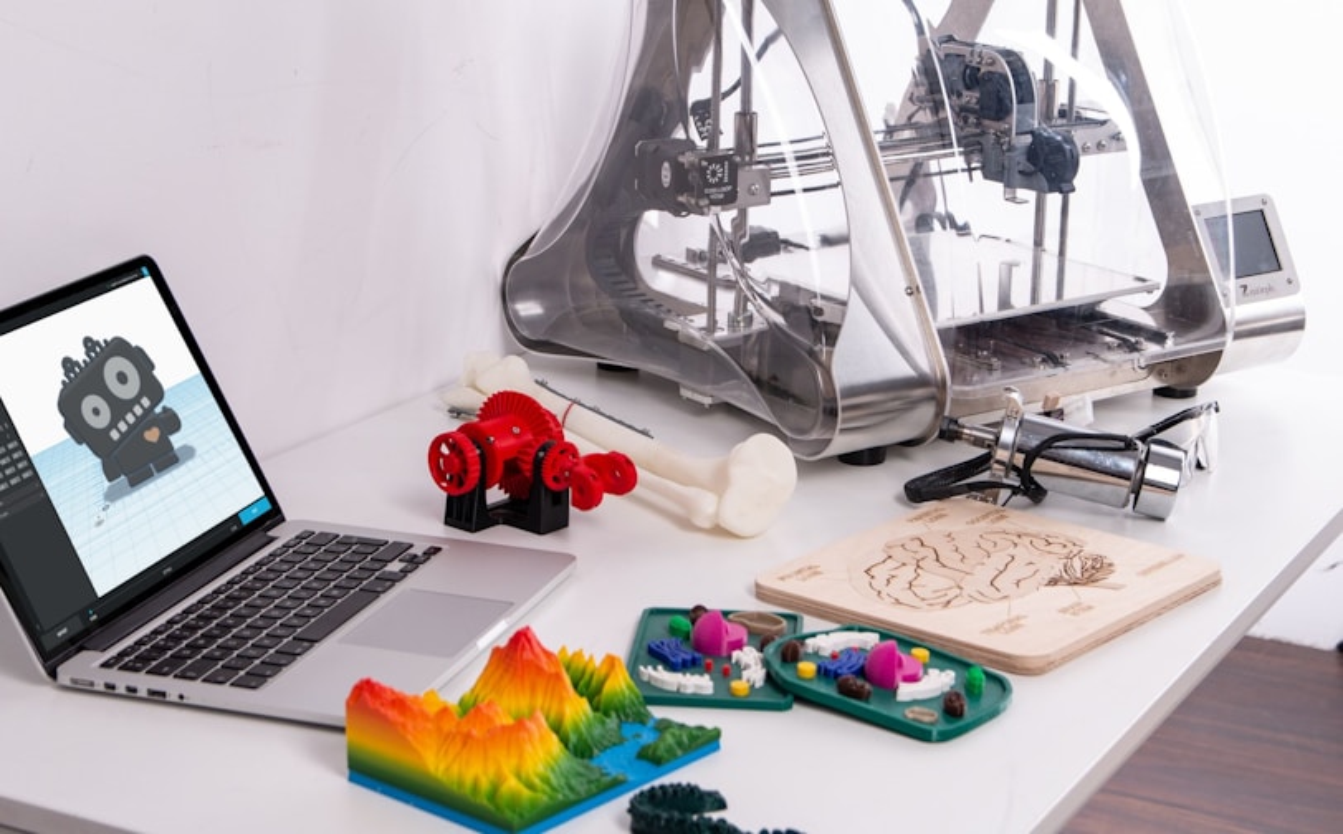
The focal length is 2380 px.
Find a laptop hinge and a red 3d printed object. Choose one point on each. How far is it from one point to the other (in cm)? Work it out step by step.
Laptop hinge: at (177, 591), depth ≈ 155.0 cm
Red 3d printed object: at (520, 469), depth ≈ 168.1 cm
Gap in the image plane ≈ 22.8 cm
Depth gap = 168.1 - 155.0 = 13.1 cm
Distance = √(gap in the image plane² + depth gap²) = √(22.8² + 13.1²) = 26.3 cm
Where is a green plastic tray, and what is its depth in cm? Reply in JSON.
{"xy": [887, 699], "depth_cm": 143.6}
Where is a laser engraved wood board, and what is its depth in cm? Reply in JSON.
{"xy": [991, 584], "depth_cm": 159.7}
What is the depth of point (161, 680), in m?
1.439
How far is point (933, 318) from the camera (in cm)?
182.6
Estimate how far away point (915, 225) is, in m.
1.837
